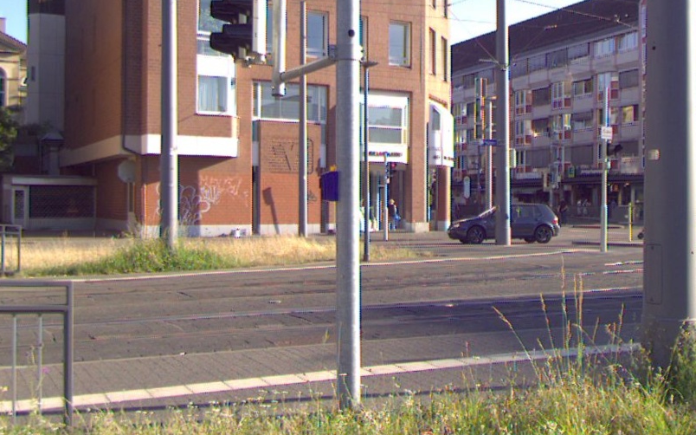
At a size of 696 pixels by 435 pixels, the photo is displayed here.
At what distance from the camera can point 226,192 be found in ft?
121

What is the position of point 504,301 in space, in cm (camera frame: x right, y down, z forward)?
(213, 109, 1151)

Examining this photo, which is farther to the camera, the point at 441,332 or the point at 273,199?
the point at 273,199

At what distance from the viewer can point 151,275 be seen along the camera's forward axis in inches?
596

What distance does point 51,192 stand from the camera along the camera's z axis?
51.1 metres

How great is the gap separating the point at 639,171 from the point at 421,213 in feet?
117

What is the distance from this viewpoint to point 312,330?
9.04 m

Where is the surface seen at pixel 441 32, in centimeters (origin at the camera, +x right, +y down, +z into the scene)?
(504, -947, 4503)

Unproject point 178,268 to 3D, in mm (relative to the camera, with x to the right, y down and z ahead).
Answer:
(-3239, 935, 16703)

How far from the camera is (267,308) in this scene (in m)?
10.6

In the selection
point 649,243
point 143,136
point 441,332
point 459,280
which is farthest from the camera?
point 143,136

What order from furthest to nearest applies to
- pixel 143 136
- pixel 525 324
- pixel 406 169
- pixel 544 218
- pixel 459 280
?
pixel 406 169
pixel 143 136
pixel 544 218
pixel 459 280
pixel 525 324

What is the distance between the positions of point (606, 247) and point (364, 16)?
2064 cm

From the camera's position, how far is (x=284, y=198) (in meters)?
38.0

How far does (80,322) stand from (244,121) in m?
28.0

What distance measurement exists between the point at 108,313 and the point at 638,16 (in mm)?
7250

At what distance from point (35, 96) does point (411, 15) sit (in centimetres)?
4567

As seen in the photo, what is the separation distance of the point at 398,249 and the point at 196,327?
13.1 m

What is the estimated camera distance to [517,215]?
101ft

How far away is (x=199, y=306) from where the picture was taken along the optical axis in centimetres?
1100

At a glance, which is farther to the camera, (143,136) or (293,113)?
(293,113)

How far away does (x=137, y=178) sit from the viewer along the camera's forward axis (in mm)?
35167

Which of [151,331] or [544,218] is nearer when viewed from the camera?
[151,331]
